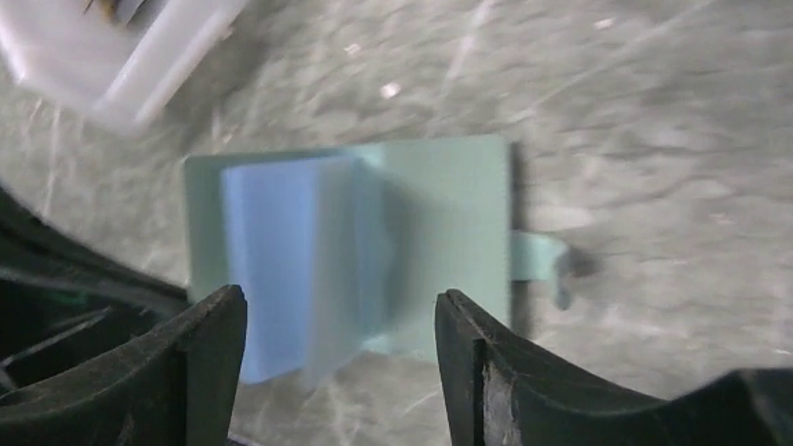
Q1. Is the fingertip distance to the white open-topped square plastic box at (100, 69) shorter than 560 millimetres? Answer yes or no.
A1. yes

